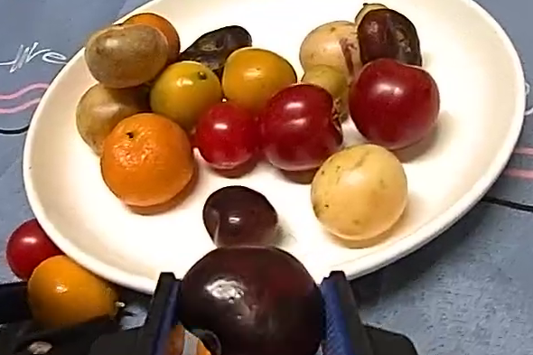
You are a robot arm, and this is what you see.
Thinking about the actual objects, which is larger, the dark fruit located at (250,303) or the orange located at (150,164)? the orange
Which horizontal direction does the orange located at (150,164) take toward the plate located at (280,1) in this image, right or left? right
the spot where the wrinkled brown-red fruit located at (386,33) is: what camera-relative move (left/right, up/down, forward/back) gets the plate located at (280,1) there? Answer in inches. right 1.9 inches, down 1.6 inches, back 3.6 inches
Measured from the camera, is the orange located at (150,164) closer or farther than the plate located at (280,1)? closer
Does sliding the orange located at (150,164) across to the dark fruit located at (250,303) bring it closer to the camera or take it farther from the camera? closer
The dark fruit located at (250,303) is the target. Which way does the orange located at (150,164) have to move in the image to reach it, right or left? right
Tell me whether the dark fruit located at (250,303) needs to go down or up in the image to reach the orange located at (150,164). up
